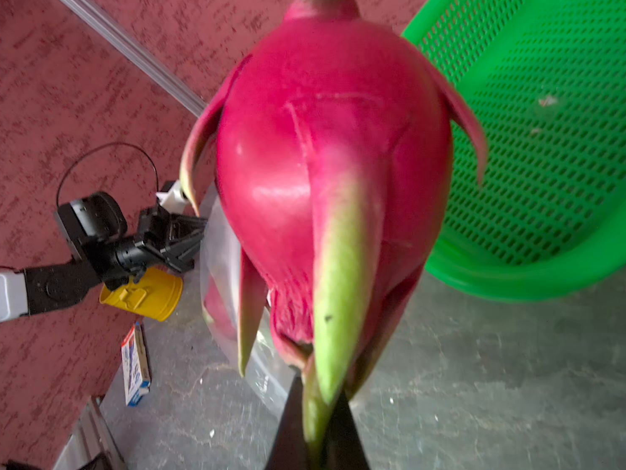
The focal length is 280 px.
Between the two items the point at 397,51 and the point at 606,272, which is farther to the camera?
the point at 606,272

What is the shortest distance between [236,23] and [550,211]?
60.6 centimetres

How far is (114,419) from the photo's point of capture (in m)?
0.552

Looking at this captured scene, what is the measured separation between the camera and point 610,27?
0.258m

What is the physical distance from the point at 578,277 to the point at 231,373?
39.5cm

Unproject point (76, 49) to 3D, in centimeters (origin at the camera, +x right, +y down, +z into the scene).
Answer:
(-53.5, -39.1, 64.2)

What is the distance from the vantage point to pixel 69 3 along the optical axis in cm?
62.3

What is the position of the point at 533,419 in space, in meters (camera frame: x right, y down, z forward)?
(0.148, 0.115, 0.188)

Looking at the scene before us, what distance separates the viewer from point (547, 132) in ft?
0.838

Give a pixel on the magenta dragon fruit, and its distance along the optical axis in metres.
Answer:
(331, 179), 0.061 metres

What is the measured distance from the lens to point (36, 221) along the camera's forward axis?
604 mm

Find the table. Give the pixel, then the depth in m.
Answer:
(532,375), 0.197 m

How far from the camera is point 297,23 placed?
74 millimetres

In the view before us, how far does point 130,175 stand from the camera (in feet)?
2.369

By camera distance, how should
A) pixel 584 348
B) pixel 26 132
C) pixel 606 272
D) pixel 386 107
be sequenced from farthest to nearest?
pixel 26 132 > pixel 584 348 > pixel 606 272 > pixel 386 107

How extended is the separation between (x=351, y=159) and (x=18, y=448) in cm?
91.3

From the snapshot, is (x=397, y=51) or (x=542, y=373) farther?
(x=542, y=373)

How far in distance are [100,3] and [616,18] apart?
90.3 cm

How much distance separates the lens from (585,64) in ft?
0.849
